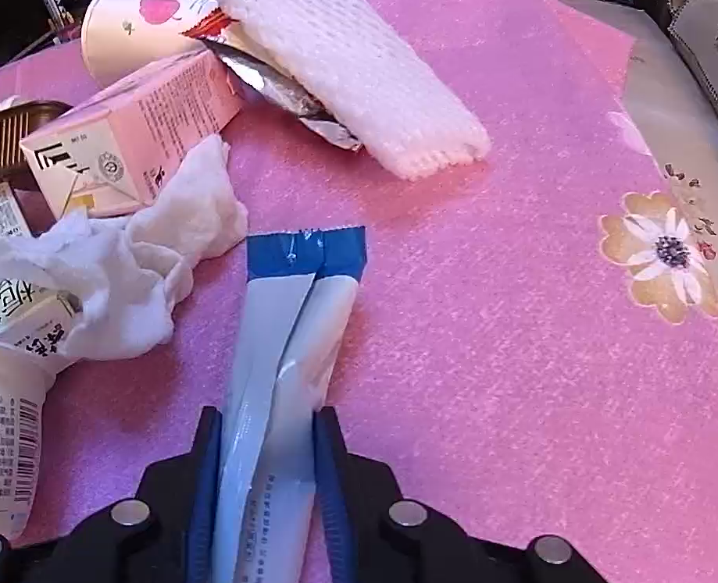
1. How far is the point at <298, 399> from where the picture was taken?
12.0 cm
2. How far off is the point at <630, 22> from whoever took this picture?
154.8 cm
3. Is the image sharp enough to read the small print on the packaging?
Not really, the image is a bit soft and grainy, so most of the small print is hard to read.
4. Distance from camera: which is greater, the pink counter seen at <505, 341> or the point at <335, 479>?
The pink counter seen at <505, 341>
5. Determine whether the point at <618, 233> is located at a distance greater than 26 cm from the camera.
No
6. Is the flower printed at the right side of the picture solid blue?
No, it's white and tan with a dark center.
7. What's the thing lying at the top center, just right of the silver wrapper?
It's a piece of white foam mesh, like a protective packing sleeve.
